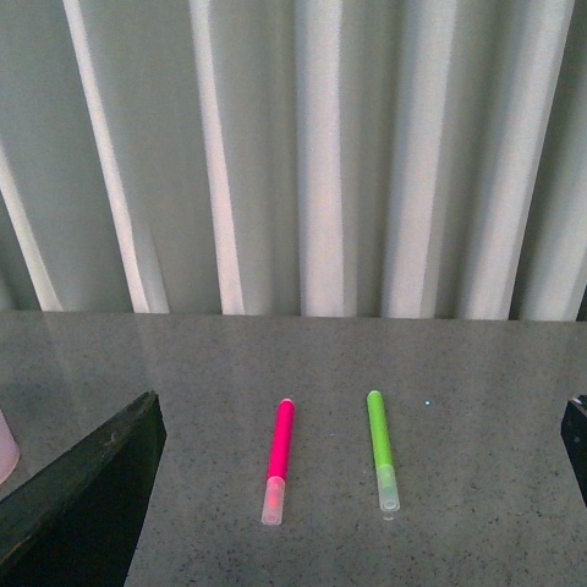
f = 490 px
**By how much, and which way, is the pink pen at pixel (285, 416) off to the side of the gripper, in centimetres?**
left: 3.7 centimeters

**Please estimate how far the pink pen lies ahead of the gripper tips along its pointing axis. Give it in centimetres.**
27.4 centimeters

